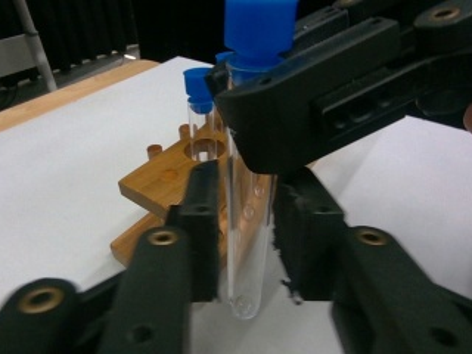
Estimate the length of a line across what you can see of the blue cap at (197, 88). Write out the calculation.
Actual span ≈ 2.2 cm
Edges: (195, 68), (201, 113)
Apparent span = √((201 − 195)² + (113 − 68)²) = 45 px
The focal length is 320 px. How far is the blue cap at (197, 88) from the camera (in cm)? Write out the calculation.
Depth = focal length × actual span ÷ apparent span = 320 × 2.2 ÷ 45 = 15.6 cm
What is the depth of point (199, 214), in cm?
7.3
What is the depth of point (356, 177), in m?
0.288
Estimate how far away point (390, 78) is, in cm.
7.0
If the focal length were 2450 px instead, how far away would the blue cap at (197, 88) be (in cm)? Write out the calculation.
Depth = focal length × actual span ÷ apparent span = 2450 × 2.2 ÷ 45 = 119.8 cm
